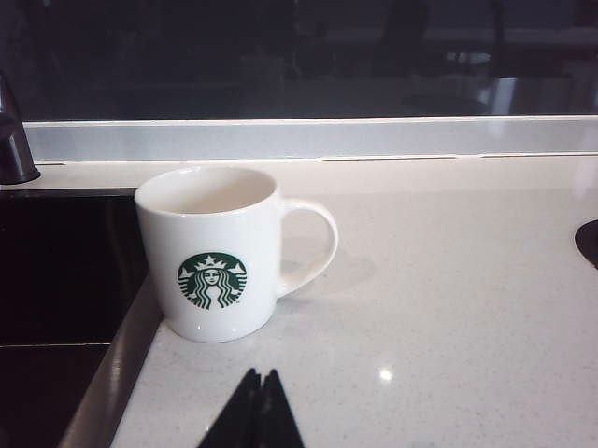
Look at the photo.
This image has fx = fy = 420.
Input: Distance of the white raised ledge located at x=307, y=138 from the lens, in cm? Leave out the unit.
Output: 58.1
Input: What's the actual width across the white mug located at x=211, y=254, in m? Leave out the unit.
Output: 0.119
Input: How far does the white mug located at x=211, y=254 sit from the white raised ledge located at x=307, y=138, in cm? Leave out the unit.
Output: 37.2
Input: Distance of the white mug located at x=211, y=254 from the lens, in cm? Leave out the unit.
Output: 23.8
